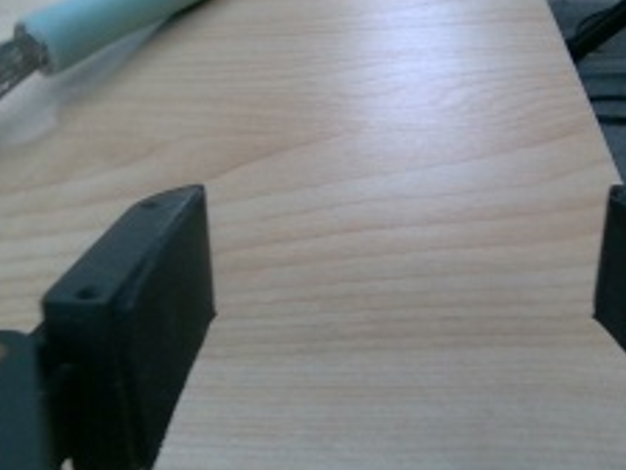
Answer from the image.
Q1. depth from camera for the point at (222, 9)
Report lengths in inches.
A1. 10.7 in

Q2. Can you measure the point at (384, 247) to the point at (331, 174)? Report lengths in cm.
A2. 3.5 cm

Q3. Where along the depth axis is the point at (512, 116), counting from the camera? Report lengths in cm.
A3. 20.6 cm

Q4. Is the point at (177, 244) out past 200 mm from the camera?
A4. no

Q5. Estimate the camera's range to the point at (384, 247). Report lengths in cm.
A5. 17.3 cm

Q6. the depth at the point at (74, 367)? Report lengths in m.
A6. 0.072 m

